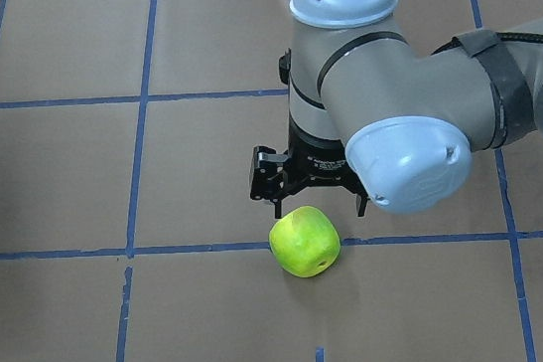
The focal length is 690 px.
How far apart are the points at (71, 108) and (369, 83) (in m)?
0.651
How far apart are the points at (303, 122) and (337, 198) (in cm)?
31.5
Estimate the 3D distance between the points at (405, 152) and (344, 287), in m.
0.430
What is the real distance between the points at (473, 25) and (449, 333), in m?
0.471
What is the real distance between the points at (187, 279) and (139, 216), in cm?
11.6
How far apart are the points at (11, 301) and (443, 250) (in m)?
0.548
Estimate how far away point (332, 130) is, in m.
0.593
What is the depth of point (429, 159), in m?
0.445
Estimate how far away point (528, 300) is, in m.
0.838
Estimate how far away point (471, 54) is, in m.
0.474
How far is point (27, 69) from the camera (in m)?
1.035
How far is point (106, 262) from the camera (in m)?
0.897
